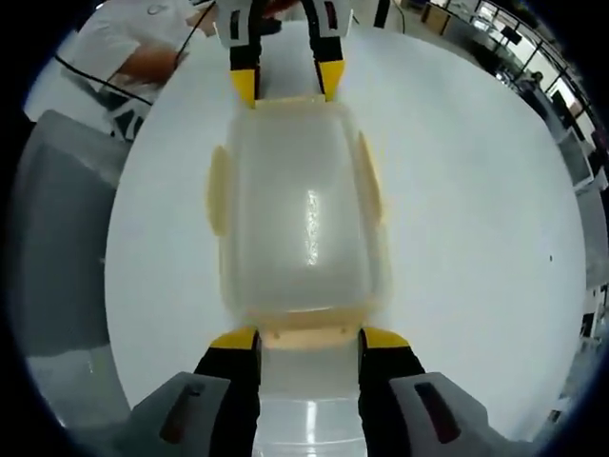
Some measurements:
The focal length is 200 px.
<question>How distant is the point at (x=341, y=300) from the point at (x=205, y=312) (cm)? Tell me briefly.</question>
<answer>9.8 cm</answer>
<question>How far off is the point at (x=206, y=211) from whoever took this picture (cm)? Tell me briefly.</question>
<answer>Roughly 14.2 cm from the viewpoint.</answer>
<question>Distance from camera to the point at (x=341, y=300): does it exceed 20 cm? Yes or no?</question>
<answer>No.</answer>
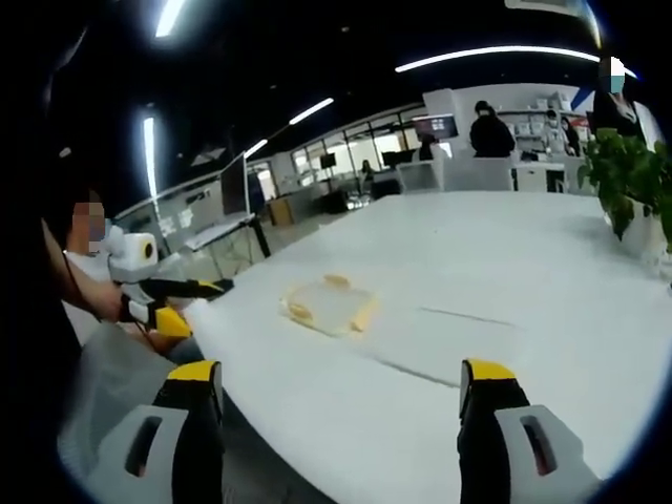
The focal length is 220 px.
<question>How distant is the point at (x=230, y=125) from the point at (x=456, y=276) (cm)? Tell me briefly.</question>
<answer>508.0 cm</answer>
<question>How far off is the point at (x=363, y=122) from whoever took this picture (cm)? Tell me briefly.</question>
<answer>Roughly 489.9 cm from the viewpoint.</answer>
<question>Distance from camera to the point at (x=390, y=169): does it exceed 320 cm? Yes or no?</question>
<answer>Yes.</answer>
